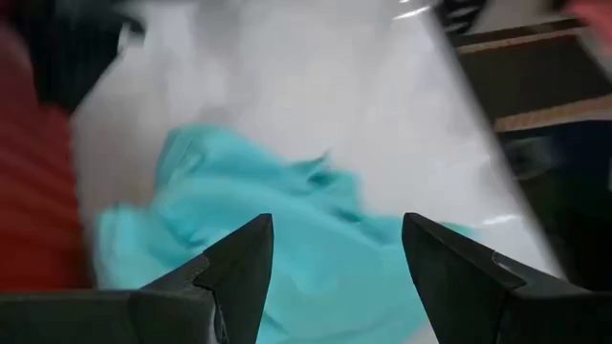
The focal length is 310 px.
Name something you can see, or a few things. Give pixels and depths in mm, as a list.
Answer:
- teal cloth (287,220): 261 mm

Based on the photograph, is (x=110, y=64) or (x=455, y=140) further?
(x=455, y=140)

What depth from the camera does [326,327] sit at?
0.251 metres

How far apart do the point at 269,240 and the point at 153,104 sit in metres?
0.436

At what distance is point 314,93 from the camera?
1.561 ft

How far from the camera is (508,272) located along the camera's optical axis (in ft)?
0.210

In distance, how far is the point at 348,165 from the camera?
42.6 cm

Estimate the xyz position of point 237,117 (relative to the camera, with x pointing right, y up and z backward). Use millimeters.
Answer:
(-104, 85, -453)

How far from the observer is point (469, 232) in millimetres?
390

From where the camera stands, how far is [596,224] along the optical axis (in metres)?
0.401

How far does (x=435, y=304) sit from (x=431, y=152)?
0.387 m

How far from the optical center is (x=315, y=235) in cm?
25.6

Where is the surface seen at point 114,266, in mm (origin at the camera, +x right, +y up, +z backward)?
(-166, -78, -263)

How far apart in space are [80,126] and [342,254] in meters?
0.414

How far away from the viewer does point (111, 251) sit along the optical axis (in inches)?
10.50

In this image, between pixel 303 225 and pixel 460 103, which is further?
pixel 460 103

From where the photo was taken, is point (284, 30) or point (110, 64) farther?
point (284, 30)

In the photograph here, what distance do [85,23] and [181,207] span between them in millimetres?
181
